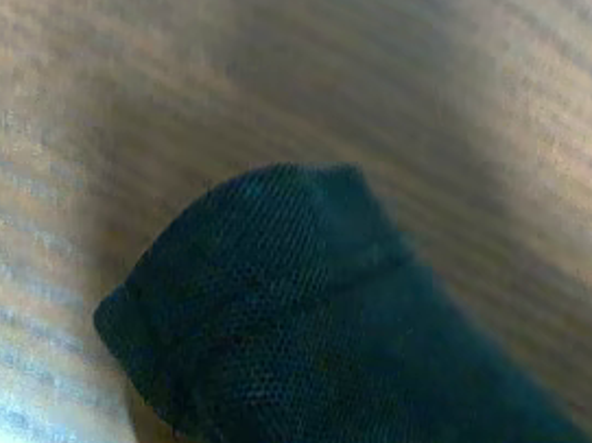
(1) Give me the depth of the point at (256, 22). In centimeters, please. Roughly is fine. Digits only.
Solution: 18
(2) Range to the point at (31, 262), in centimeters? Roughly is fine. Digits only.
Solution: 16
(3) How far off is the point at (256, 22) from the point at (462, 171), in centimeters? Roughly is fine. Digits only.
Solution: 7
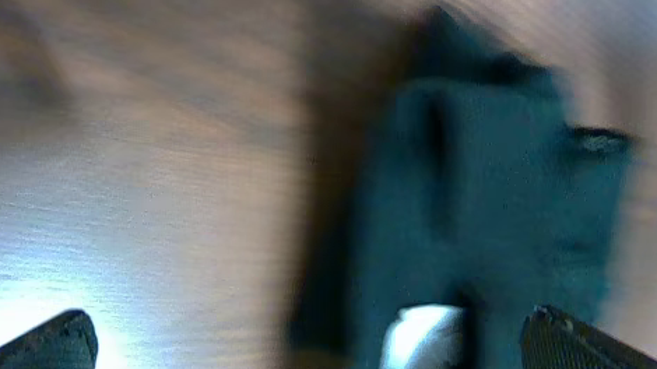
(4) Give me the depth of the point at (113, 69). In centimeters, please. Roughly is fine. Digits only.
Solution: 14
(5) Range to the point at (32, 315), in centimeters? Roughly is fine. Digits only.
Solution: 14
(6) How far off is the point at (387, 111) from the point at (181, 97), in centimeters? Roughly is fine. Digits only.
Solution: 9
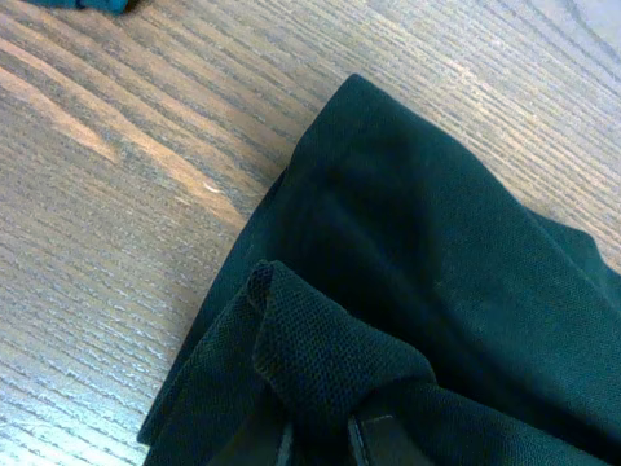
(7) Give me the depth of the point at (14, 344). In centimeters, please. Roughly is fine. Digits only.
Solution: 14
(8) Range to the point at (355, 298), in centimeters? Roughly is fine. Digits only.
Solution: 17
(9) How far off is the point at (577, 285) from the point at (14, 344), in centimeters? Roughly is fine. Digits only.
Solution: 21
